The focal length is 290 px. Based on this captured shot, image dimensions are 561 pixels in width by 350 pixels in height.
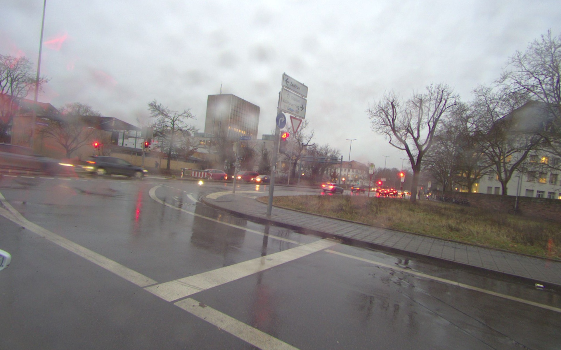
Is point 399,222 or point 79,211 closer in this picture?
point 79,211

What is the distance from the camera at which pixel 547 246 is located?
969cm

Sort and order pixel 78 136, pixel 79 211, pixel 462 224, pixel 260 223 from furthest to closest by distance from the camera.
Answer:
pixel 78 136, pixel 462 224, pixel 260 223, pixel 79 211

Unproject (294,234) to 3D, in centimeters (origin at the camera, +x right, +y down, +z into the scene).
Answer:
(39, 149, 864)

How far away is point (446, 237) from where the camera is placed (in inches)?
390

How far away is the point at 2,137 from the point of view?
10051 millimetres

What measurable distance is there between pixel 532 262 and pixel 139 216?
1093 centimetres

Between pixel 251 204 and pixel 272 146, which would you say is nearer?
pixel 272 146

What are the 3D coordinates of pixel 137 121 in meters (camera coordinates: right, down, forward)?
(-25.01, -10.30, 49.94)

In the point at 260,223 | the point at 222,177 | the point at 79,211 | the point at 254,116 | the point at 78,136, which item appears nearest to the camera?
the point at 79,211

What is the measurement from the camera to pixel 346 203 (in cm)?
1668

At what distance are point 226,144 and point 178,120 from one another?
14.8 m

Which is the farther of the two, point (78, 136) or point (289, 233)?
point (78, 136)

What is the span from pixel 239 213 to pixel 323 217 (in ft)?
11.5

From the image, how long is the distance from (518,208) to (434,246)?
36.2m

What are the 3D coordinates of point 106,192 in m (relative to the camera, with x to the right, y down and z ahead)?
(-7.55, 0.38, 12.44)

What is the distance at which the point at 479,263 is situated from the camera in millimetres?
7189

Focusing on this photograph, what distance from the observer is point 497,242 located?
981 cm

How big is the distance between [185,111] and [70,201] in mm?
48513

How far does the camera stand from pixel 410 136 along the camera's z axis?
23787 millimetres

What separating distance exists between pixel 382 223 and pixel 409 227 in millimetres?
985

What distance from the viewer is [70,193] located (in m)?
11.1

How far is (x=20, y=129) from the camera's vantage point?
1032cm
